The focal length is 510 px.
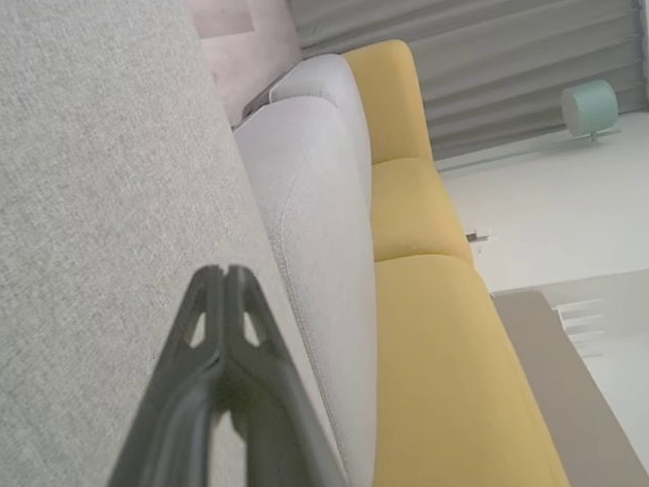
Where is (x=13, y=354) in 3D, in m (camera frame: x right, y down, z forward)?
(-0.092, 0.034, 0.136)

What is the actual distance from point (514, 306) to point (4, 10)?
6.529 ft

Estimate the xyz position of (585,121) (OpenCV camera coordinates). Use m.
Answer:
(1.439, -0.689, 3.143)

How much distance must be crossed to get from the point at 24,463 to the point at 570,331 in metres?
2.153

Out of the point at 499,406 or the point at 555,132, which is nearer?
the point at 499,406

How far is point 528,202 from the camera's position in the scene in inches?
109.37

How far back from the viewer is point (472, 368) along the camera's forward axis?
4.013ft

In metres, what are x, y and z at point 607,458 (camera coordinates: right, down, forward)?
(0.648, 0.502, 1.305)

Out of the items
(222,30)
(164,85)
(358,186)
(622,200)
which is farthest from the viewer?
(622,200)

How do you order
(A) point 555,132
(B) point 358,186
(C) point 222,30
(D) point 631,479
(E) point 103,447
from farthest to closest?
(A) point 555,132
(C) point 222,30
(B) point 358,186
(D) point 631,479
(E) point 103,447

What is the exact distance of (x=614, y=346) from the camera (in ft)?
6.830

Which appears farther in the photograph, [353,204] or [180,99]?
[353,204]

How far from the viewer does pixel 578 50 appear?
11.578 feet

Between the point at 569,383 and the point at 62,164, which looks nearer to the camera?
the point at 62,164

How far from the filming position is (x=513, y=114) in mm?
3704

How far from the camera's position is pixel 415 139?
9.444ft

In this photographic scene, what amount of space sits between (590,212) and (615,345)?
698 millimetres

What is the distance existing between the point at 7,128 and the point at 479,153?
381.1 cm

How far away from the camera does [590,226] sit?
94.48 inches

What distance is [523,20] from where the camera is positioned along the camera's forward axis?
11.335 feet

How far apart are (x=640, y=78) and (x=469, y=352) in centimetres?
313.4

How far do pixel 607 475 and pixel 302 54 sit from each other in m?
3.029

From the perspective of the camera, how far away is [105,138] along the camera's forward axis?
0.665 ft
